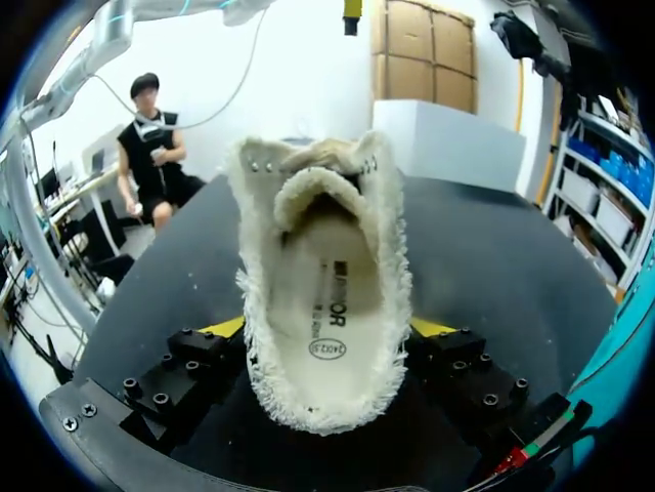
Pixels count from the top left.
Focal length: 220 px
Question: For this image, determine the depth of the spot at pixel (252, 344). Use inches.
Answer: 2.9 inches

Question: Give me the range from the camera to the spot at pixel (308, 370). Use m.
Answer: 0.081 metres

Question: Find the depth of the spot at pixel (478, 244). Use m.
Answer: 0.199 metres

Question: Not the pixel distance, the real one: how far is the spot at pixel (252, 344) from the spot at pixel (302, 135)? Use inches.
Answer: 61.2 inches

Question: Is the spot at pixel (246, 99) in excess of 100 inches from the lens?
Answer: no

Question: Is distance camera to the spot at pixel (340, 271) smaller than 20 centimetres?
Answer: yes

